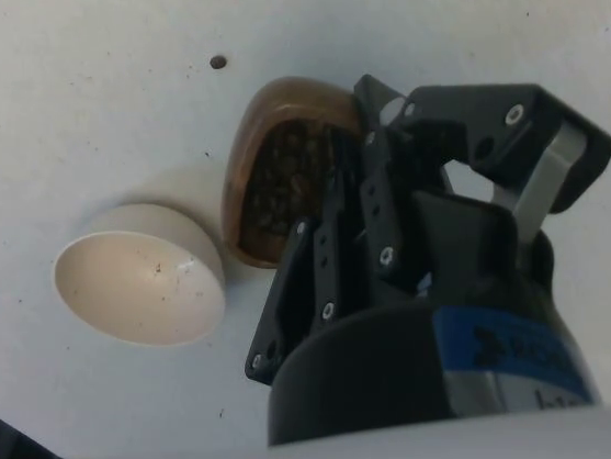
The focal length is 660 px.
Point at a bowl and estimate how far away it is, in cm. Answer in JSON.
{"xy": [143, 277], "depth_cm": 51.3}
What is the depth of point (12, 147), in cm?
45.4
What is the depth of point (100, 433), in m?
0.708
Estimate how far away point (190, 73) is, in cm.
39.9
